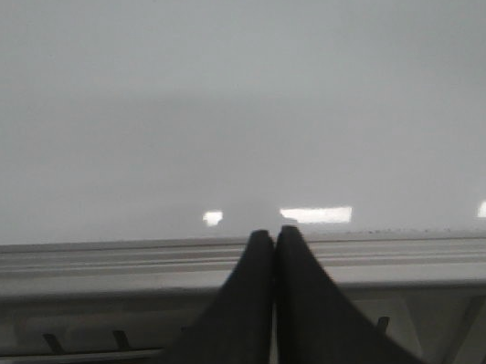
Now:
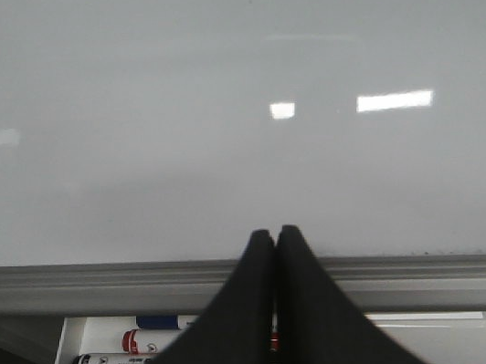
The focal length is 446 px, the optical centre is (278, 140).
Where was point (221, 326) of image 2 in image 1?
on the gripper
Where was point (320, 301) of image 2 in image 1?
on the gripper
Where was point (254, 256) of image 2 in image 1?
on the gripper
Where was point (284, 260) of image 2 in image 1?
on the gripper
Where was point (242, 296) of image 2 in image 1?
on the gripper
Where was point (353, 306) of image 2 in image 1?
on the gripper
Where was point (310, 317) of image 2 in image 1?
on the gripper
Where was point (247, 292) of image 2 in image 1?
on the gripper
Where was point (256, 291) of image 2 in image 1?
on the gripper
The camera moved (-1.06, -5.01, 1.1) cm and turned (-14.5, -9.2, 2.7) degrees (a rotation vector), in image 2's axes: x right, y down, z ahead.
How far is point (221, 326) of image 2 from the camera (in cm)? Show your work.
In image 1: it moves with the camera, so can't triangulate
Depth ≈ 7.1 cm
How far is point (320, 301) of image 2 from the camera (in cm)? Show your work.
In image 1: it moves with the camera, so can't triangulate
Depth ≈ 7.9 cm
